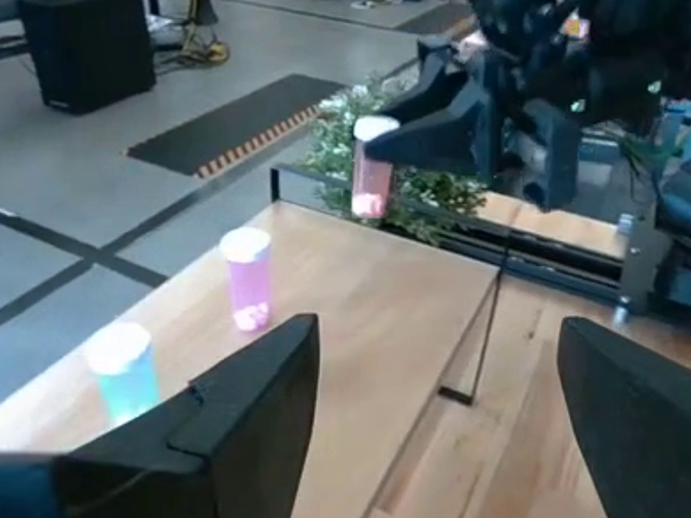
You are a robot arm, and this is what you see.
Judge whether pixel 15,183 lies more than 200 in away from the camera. No
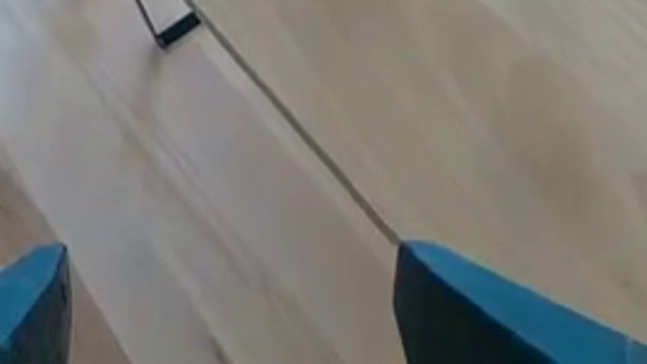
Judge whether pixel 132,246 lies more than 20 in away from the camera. No
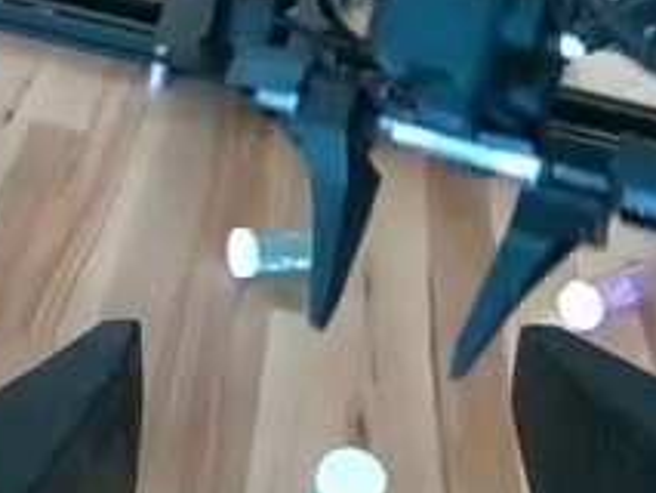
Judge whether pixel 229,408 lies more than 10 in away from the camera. Yes
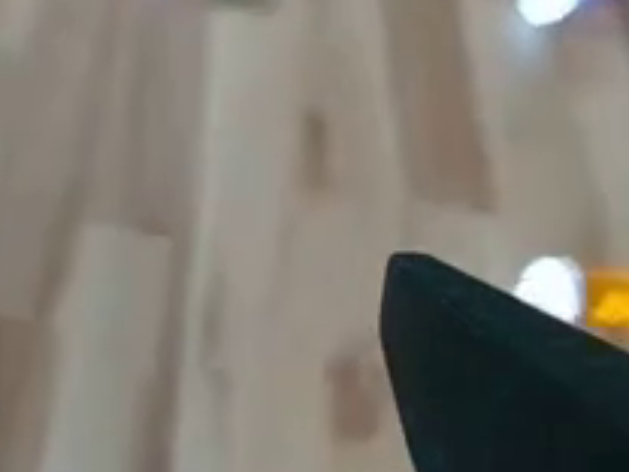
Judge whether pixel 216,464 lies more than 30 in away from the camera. No
